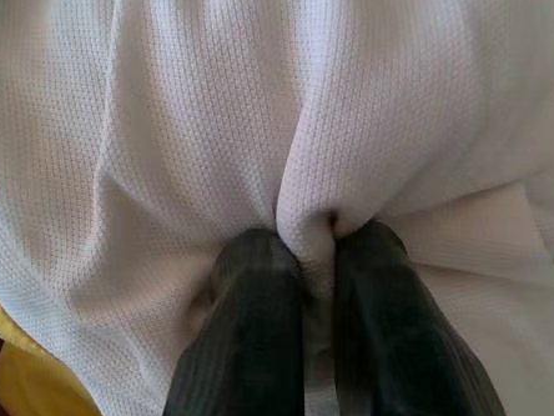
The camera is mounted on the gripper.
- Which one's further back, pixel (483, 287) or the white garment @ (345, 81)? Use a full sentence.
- Looking at pixel (483, 287) and the white garment @ (345, 81), the one further back is pixel (483, 287).
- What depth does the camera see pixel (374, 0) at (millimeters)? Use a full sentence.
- The estimated depth of pixel (374, 0) from the camera is 77 mm.
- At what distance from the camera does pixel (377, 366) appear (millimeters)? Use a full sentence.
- The range from the camera to pixel (377, 366) is 62 mm.
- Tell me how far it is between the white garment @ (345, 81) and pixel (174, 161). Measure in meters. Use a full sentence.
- The direct distance between the white garment @ (345, 81) and pixel (174, 161) works out to 0.030 m.
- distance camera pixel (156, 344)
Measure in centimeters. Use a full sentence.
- Pixel (156, 344) sits 8.9 cm from the camera.
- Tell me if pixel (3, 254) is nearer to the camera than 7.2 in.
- yep
